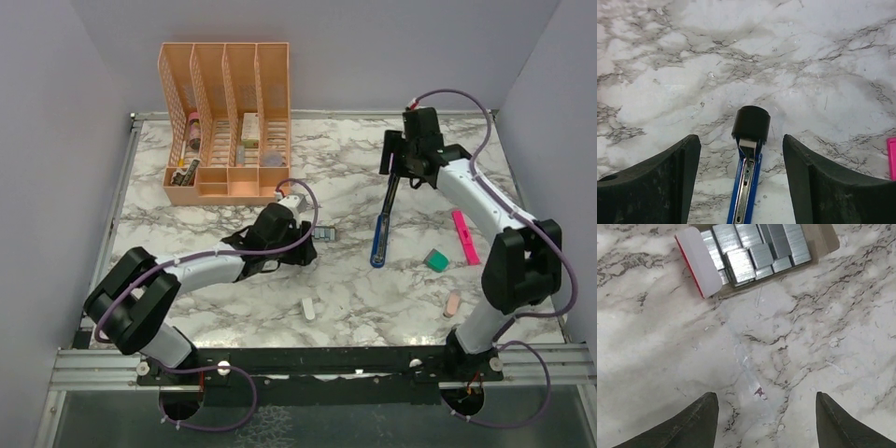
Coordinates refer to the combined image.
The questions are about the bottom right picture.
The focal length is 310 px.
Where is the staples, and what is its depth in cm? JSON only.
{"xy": [757, 246], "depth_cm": 17.3}
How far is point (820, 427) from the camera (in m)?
0.130
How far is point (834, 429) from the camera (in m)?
0.098
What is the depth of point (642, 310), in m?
0.161
